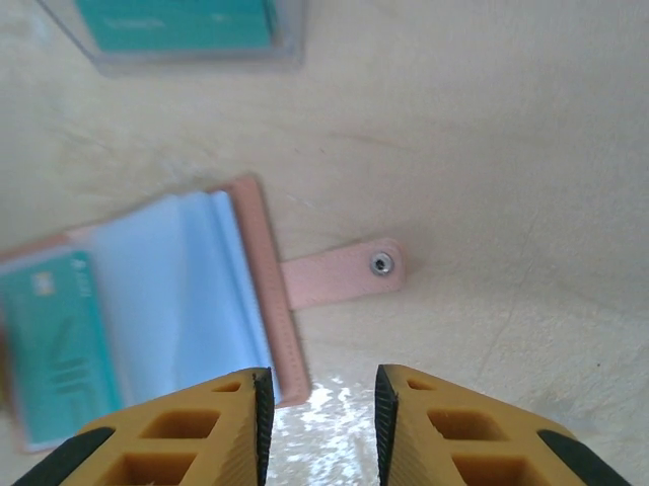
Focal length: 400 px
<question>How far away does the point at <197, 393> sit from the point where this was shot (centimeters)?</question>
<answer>around 7.6 cm</answer>
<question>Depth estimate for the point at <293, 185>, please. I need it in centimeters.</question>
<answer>around 18.1 cm</answer>
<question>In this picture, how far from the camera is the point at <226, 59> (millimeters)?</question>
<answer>around 186 mm</answer>
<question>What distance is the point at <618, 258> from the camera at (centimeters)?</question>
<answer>around 15.6 cm</answer>
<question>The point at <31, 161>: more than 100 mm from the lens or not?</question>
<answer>yes</answer>
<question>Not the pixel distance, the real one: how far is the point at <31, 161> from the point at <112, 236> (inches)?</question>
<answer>around 2.7 in</answer>
